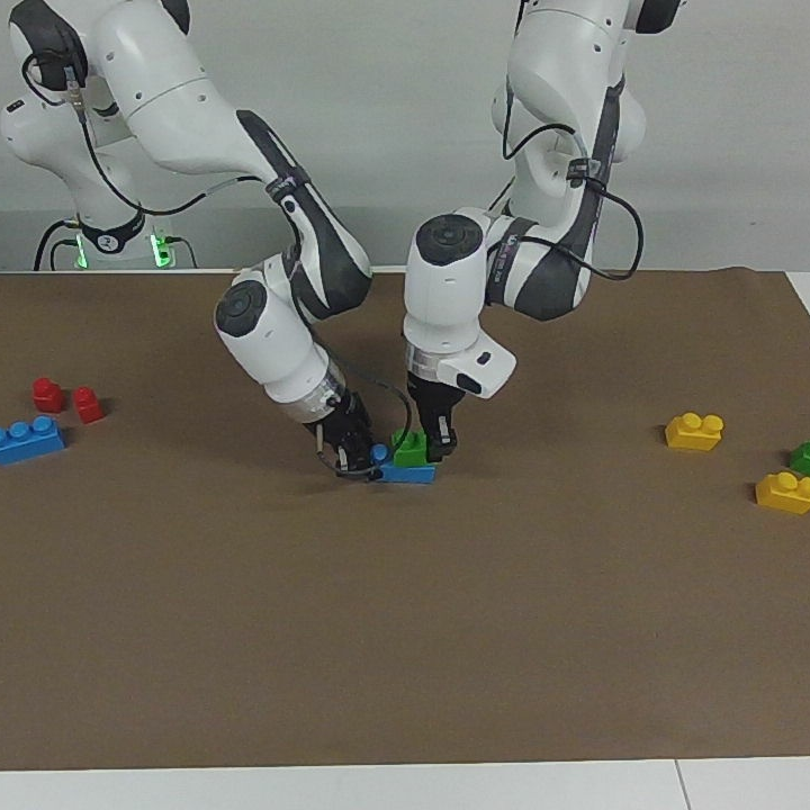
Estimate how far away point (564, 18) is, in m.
0.734
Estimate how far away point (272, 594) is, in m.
0.898
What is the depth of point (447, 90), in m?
1.647
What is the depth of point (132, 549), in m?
0.927
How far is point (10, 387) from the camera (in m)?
1.077
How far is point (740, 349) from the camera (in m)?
1.153
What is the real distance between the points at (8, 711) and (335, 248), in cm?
66.2
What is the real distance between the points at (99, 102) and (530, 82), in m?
0.636
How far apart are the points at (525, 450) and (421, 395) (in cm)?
27.1
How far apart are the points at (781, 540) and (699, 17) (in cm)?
121.8
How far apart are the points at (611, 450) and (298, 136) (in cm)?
114.0
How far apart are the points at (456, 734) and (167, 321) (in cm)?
76.8
